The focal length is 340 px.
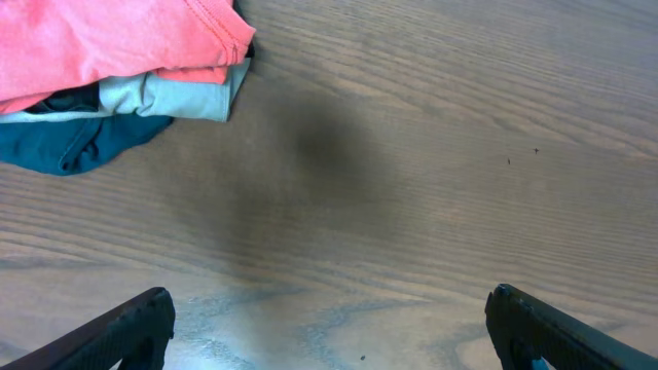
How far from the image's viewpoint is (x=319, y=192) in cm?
29.3

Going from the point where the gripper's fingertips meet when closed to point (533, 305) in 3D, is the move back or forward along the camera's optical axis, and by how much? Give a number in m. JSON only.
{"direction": "back", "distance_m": 0.018}

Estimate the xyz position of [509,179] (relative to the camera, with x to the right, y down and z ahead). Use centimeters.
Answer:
(17.7, -0.6, 33.3)

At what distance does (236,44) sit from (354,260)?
18.8 centimetres

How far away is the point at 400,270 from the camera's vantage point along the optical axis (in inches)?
11.24

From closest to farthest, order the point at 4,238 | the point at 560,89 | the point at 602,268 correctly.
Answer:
the point at 4,238, the point at 602,268, the point at 560,89

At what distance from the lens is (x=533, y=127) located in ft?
1.171

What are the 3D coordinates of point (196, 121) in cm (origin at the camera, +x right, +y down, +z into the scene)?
(-11.8, -5.6, 29.2)

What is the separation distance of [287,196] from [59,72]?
17.3cm

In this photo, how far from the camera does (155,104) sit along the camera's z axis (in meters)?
0.251

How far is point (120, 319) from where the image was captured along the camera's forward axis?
0.237 ft

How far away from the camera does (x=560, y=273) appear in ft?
1.025

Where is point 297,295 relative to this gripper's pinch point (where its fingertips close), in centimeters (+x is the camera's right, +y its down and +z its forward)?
(-2.6, 5.4, 17.0)

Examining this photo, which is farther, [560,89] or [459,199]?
[560,89]

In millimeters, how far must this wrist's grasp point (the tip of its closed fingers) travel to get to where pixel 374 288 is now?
193

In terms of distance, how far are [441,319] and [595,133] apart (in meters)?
0.282

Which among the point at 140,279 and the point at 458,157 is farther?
the point at 458,157

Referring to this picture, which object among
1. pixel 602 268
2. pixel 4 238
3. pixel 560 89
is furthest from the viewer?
pixel 560 89

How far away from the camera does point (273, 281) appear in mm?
265

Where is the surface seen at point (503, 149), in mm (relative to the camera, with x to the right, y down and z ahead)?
(176, -37, 342)

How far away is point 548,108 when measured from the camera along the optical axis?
0.370 m

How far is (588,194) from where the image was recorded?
0.345 metres

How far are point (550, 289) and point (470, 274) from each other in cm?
8.2

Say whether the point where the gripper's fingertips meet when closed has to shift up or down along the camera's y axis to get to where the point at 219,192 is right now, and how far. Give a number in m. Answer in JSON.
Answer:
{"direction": "up", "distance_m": 0.028}

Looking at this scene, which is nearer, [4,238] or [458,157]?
[4,238]

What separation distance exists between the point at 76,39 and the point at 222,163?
0.126 m

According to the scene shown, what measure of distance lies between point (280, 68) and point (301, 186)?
0.396ft
